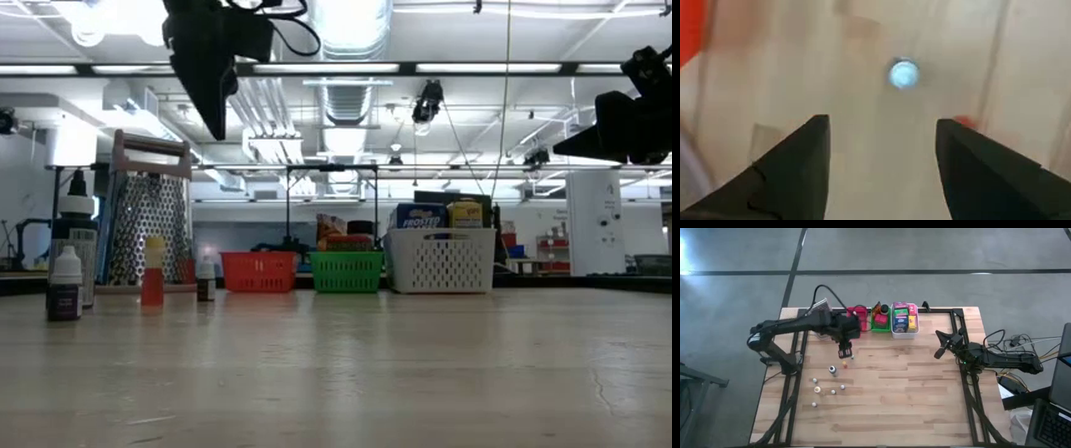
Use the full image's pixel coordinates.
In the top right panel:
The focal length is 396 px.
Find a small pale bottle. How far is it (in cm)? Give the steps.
Pixel: (903, 73)
Endpoints: (887, 73), (919, 73)
Size in the image = 919 - 887 = 32 px
Real size: about 2.1 cm
Depth = focal length * real size / size in the image = 396 * 2.1 / 32 = 26.0 cm
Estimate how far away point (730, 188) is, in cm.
6.7
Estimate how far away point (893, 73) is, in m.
0.259
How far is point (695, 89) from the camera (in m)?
0.310
